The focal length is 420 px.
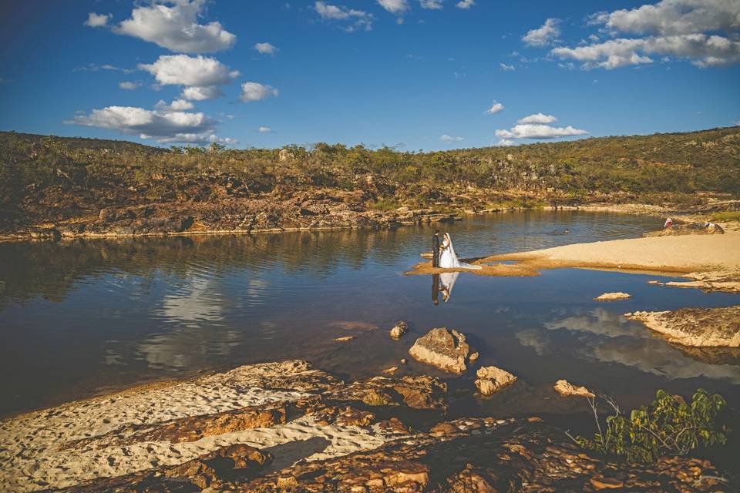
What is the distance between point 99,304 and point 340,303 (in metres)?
14.5

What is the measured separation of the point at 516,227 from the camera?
6259 cm

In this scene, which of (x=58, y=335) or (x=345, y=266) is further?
(x=345, y=266)

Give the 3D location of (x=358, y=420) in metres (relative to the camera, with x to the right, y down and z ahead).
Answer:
(-0.29, 4.44, 10.62)

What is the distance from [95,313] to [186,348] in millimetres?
9367

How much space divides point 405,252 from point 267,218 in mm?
30655

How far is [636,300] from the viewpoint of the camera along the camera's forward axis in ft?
76.6

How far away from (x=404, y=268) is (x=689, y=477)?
91.0 ft

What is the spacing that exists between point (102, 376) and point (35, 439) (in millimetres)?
4978

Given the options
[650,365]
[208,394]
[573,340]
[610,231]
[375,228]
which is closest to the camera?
[208,394]

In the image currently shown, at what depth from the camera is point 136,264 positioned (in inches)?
1496

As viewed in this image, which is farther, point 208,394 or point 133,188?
point 133,188

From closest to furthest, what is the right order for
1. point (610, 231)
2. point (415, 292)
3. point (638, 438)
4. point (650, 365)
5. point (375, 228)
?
1. point (638, 438)
2. point (650, 365)
3. point (415, 292)
4. point (610, 231)
5. point (375, 228)

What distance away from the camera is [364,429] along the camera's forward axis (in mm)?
10336

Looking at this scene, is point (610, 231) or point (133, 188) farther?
point (133, 188)

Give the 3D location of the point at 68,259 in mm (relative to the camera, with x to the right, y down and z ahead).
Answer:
(-29427, 1243, 40625)

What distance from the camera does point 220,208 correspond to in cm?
6812

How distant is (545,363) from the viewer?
51.1ft

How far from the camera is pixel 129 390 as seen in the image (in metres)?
13.6

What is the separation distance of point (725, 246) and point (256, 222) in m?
56.5

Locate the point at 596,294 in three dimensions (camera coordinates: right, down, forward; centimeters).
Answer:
(1368, 291, 2512)

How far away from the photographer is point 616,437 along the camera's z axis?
31.0ft

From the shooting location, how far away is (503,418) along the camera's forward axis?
11258 mm
